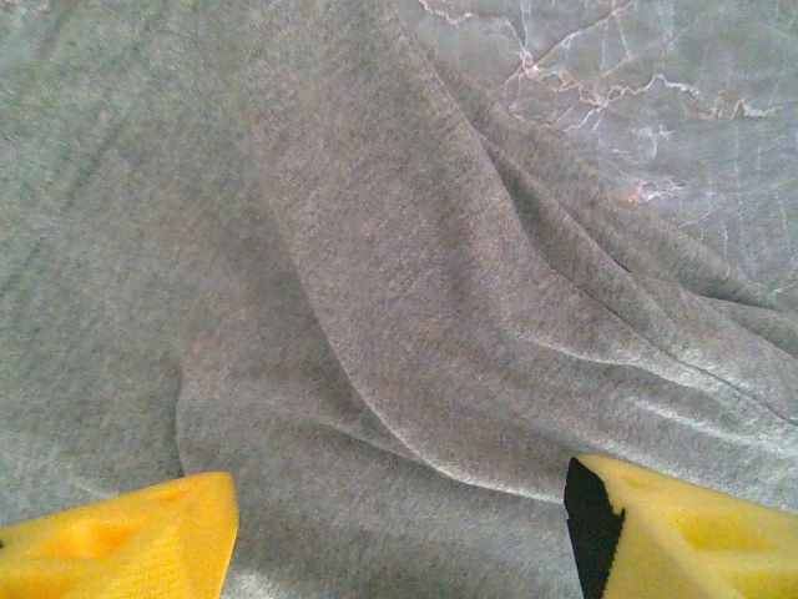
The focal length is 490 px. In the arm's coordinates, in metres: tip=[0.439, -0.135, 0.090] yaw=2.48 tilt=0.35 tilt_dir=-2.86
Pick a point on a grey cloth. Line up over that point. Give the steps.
Grey cloth: at (301, 271)
Where the gripper would land: (354, 369)
Error right in the picture ≈ -0.015 m
Error up in the picture ≈ 0.034 m
Picture right, in the arm's axes = (cos(yaw), sin(yaw)) = (cos(2.48), sin(2.48)) = (-0.789, 0.614)
Picture up, in the arm's axes = (-sin(yaw), cos(yaw)) = (-0.614, -0.789)
Move = error right × picture right + error up × picture up = -0.015 × (-0.789, 0.614) + 0.034 × (-0.614, -0.789) = (-0.009, -0.036) m
New position = tip + move = (0.439, -0.135) + (-0.009, -0.036) = (0.430, -0.171) m
Length of the move = √((-0.009)² + (-0.036)²) = 0.037 m
Already lined up (within 0.02 m)? 0.037 ≥ 0.02, so no
